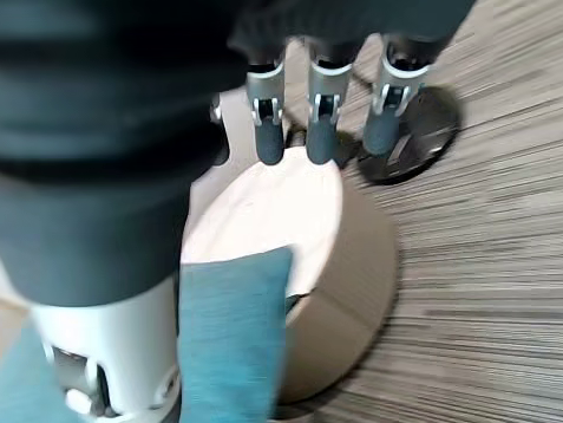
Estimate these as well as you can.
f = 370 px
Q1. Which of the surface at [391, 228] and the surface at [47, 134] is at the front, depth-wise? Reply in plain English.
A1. Looking at the surface at [391, 228] and the surface at [47, 134], the camera sits closer to the surface at [47, 134].

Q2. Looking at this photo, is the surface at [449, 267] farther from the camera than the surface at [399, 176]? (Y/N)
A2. N

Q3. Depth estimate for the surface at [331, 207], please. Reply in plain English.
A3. The surface at [331, 207] appears at a camera distance of 29 inches.

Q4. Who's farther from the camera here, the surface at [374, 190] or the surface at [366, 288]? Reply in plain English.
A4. Depth comparison of the surface at [374, 190] and the surface at [366, 288]: the farther is the surface at [374, 190].

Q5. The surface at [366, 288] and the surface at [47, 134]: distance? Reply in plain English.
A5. The real-world distance between the surface at [366, 288] and the surface at [47, 134] is approximately 29 inches.

